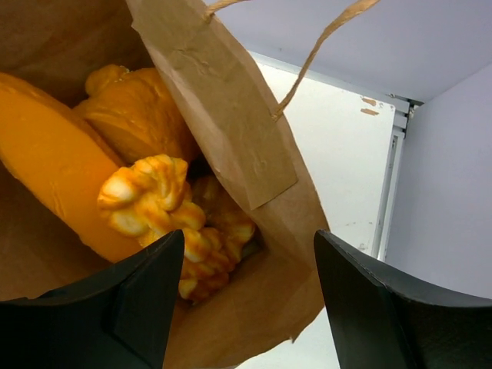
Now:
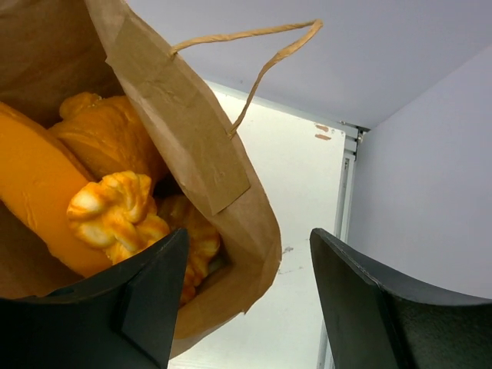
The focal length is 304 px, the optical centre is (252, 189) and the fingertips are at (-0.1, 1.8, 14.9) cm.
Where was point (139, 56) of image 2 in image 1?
[169, 19]
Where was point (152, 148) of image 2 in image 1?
[185, 128]
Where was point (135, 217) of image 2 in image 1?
[170, 205]
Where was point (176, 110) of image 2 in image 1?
[211, 84]
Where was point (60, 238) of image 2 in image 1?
[90, 227]
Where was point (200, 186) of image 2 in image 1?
[237, 174]
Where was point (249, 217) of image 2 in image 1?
[294, 216]
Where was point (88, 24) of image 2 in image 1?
out of view
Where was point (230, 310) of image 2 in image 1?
[272, 326]
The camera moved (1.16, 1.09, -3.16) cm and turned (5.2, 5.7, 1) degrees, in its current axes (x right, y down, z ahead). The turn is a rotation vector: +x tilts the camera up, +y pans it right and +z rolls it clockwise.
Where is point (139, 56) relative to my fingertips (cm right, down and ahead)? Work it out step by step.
In image 1: (169, 19)
Lens distortion: small
Corrected for the turn = (169, 19) rotated by (-5.2, -5.7, -1) degrees = (137, 50)
Parallax in y = 50 − 56 = -6 px, too small to triangulate
Estimated depth ≈ 21.7 cm
Right of the camera ≈ -8.2 cm
Down from the camera ≈ -9.6 cm
Offset = (right, down, depth) − fingertips = (-8.2, -9.6, 21.7) − (-0.1, 1.8, 14.9) = (-8.1, -11.4, 6.8) cm
Is that point where the fingertips would close? no
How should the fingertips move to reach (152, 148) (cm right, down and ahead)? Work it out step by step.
In image 1: (185, 128)
Lens distortion: small
Corrected for the turn = (185, 128) rotated by (-5.2, -5.7, -1) degrees = (153, 156)
Parallax in y = 156 − 148 = 8 px, too small to triangulate
Estimated depth ≈ 29.0 cm
Right of the camera = (x − centre x) × depth ÷ focal length = (152 − 252) × 29.0 ÷ 304 = -9.5 cm
Down from the camera = (y − centre y) × depth ÷ focal length = (148 − 189) × 29.0 ÷ 304 = -3.9 cm
Offset = (right, down, depth) − fingertips = (-9.5, -3.9, 29.0) − (-0.1, 1.8, 14.9) = (-9.4, -5.7, 14.1) cm
Is that point where the fingertips would close? no
